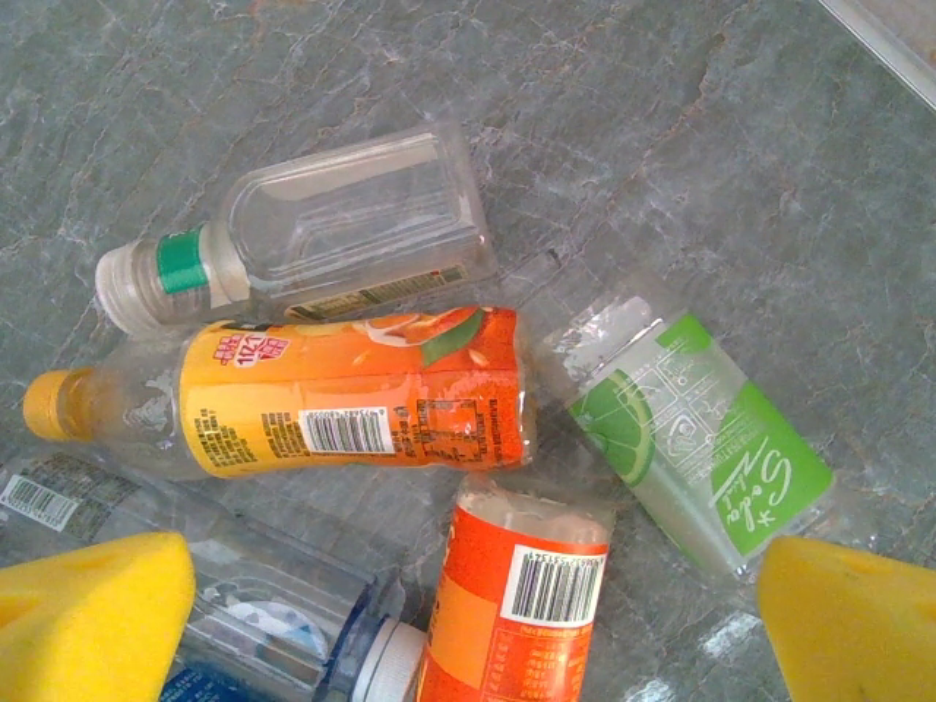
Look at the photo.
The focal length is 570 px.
1. If the wrist camera were aimed at the orange barcode bottle at pixel 528,549, which way should it pan to aim at the yellow-orange bottle at pixel 225,401, right or left?
Options: left | right
left
2. Pulling the yellow cap at pixel 40,402 to centre it in the picture: is the leading edge its left or right side?
Options: left | right
right
3. If you subtract the horizontal image position of the yellow-orange bottle at pixel 225,401 from that of the orange barcode bottle at pixel 528,549, measured from the left edge, is the result positive?
Options: yes | no
yes
